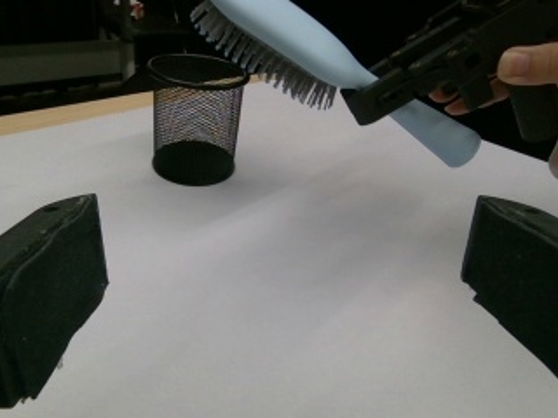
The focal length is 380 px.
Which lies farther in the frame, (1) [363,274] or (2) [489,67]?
(1) [363,274]

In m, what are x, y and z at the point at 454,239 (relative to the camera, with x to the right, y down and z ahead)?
(0.160, 0.028, 0.354)

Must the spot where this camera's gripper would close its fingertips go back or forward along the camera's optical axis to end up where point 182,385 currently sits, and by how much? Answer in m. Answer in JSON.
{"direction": "forward", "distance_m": 0.085}

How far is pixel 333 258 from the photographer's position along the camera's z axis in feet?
1.001

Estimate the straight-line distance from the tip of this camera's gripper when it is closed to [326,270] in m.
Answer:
0.186

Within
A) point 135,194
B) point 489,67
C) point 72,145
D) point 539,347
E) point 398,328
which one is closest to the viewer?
point 539,347

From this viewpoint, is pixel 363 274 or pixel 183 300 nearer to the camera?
pixel 183 300

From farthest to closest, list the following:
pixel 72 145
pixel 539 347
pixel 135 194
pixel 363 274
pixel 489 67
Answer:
pixel 72 145 > pixel 135 194 > pixel 363 274 > pixel 489 67 > pixel 539 347

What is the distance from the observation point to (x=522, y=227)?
0.081 metres

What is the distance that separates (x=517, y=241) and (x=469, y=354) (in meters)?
0.204

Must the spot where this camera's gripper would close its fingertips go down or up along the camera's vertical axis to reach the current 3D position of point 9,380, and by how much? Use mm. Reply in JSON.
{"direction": "down", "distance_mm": 21}

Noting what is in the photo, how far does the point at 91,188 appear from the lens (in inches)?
12.87

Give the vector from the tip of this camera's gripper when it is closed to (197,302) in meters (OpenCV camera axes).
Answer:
(-0.057, 0.054, 0.132)

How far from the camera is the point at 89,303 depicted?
3.24 inches

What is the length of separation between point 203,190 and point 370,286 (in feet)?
0.563

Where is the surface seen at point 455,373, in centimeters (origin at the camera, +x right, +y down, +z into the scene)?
(10.8, 10.1, 23.6)

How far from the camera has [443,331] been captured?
26.2 cm

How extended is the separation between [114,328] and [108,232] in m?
0.091

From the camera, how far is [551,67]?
22.1 centimetres

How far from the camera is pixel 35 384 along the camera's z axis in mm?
64

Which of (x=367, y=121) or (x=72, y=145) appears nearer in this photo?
(x=367, y=121)

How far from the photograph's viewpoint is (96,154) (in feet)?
1.231

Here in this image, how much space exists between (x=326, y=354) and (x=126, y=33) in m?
1.830

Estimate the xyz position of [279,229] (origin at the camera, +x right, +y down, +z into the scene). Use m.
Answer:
(0.000, 0.017, 0.324)

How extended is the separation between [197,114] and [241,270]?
137 mm

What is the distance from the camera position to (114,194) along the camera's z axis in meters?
0.326

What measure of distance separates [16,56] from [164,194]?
1.513 metres
